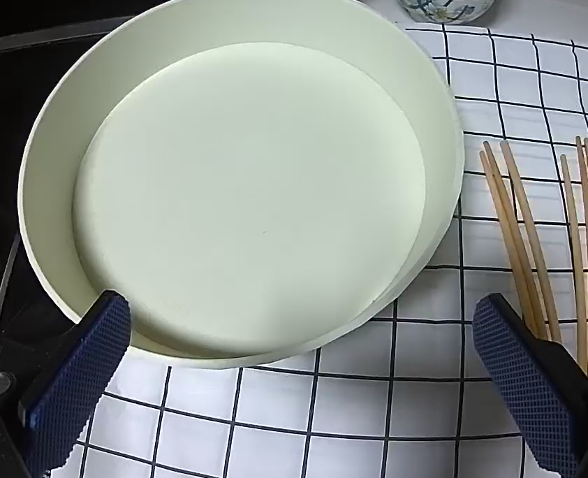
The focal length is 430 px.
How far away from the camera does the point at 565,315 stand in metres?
0.263

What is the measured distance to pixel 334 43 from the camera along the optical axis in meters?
0.326

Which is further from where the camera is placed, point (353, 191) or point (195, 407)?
point (353, 191)

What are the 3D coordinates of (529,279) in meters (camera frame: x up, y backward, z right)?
(-0.034, -0.274, 0.167)

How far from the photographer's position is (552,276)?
0.907ft

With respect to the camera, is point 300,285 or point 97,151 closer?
point 300,285

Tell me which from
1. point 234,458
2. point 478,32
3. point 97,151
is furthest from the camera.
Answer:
point 478,32

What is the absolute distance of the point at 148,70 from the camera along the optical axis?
336 millimetres

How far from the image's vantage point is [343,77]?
32.8cm

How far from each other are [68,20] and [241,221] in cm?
35.9

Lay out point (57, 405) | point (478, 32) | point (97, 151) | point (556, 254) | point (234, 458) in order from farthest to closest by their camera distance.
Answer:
point (478, 32)
point (97, 151)
point (556, 254)
point (234, 458)
point (57, 405)

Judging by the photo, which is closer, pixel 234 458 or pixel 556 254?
pixel 234 458

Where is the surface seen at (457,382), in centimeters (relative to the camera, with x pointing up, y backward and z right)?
(-9.6, -25.3, 10.4)

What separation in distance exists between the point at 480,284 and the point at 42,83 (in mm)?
472

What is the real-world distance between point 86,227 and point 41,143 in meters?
0.070

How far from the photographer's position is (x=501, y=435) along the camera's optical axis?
0.774 ft

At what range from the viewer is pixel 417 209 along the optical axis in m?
0.279

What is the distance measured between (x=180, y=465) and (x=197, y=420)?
0.110ft

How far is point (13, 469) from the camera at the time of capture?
0.162 feet

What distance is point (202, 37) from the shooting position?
0.337 m

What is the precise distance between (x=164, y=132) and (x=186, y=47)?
0.282 feet

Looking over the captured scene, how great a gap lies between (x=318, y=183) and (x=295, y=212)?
1.05 inches

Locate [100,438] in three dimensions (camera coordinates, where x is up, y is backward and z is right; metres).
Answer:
(-0.138, -0.247, -0.128)
